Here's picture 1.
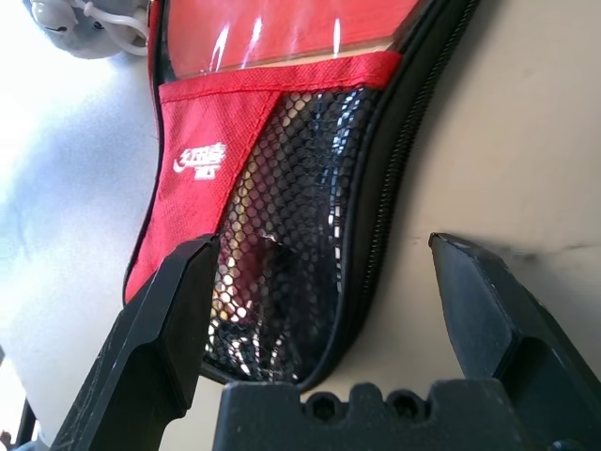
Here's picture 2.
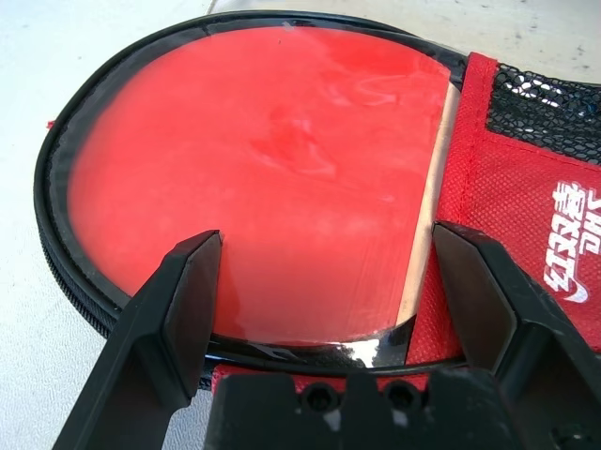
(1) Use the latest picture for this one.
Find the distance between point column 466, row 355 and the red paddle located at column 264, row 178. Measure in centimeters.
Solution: 9
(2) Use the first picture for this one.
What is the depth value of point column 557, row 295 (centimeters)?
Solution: 11
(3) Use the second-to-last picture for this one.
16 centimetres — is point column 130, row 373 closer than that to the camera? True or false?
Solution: true
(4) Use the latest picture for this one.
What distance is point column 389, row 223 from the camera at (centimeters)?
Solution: 13
